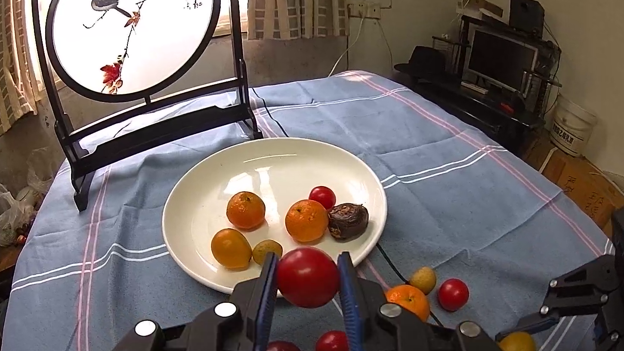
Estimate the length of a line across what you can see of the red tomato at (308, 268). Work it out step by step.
Actual size ≈ 2.6 cm
Edges: (308, 246), (308, 307)
Size in pixels = 307 − 246 = 61 px
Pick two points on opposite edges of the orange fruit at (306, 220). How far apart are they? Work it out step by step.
Actual size ≈ 4.3 cm
Edges: (285, 225), (327, 216)
Size in pixels = √((327 − 285)² + (225 − 216)²) = 43 px
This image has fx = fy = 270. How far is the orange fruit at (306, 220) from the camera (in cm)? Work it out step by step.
Distance from the camera = focal length × actual size / size in pixels = 270 × 4.3 / 43 = 27.0 cm
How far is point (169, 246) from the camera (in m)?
0.233
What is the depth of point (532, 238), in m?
0.260
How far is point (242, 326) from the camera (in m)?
0.074
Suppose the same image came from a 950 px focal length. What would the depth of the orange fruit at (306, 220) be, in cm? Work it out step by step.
Distance from the camera = focal length × actual size / size in pixels = 950 × 4.3 / 43 = 95.0 cm
